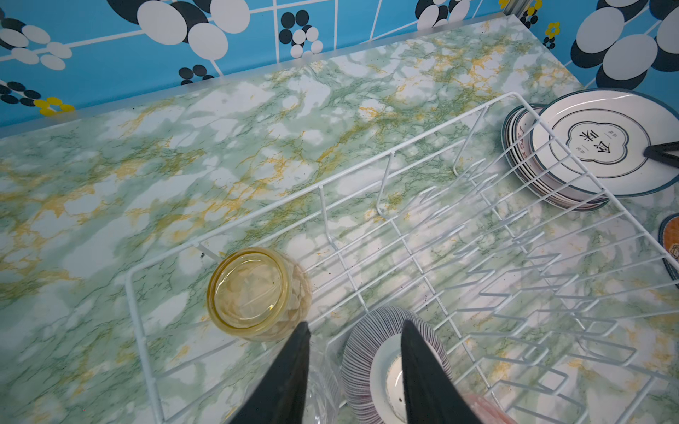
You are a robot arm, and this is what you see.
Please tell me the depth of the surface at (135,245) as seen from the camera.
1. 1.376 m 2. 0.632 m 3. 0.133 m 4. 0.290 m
4. 0.290 m
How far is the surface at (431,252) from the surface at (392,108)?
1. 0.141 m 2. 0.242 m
2. 0.242 m
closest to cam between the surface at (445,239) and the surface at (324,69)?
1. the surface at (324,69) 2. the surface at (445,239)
2. the surface at (445,239)
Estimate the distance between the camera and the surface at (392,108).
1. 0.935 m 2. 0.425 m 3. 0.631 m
2. 0.425 m
